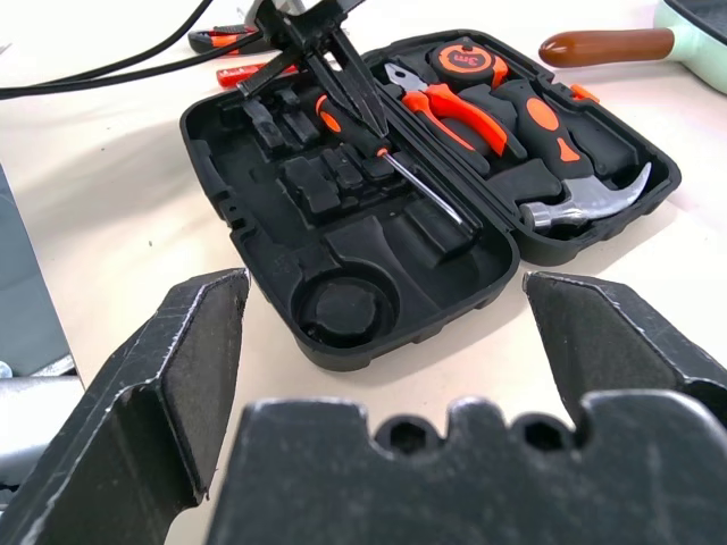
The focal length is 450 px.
Query: Compare the orange-and-black screwdriver at pixel 386,153 with the tape measure at pixel 460,58: which one is closer to the camera?
Result: The orange-and-black screwdriver
Query: Which of these is closer to the viewer: the spot at 111,384 or the spot at 235,345?
Result: The spot at 111,384
Query: which of the spot at 682,357 and the spot at 436,170 does the camera see from farther away
Result: The spot at 436,170
Query: Who's closer to the camera, the spot at 588,89 or the spot at 151,453?
Result: The spot at 151,453
Query: Depth to the spot at 389,288, please.
Result: Approximately 25.0 centimeters
